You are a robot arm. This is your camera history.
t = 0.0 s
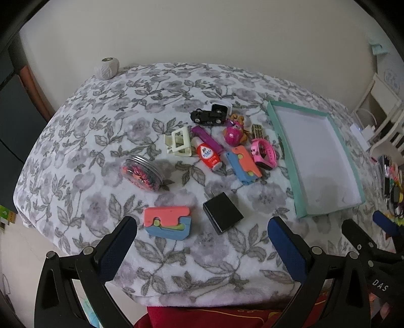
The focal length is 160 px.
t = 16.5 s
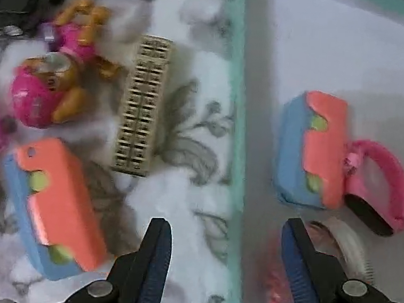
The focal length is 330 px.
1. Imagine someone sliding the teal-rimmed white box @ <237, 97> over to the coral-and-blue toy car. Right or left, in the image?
right
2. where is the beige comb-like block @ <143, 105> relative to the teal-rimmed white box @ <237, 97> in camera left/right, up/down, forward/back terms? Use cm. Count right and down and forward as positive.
-5.1, 0.5, -0.7
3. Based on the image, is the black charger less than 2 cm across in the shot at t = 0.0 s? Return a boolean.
False
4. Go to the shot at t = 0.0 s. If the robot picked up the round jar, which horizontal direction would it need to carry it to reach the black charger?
right
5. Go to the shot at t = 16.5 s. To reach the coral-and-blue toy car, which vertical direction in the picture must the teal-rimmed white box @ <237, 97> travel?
down
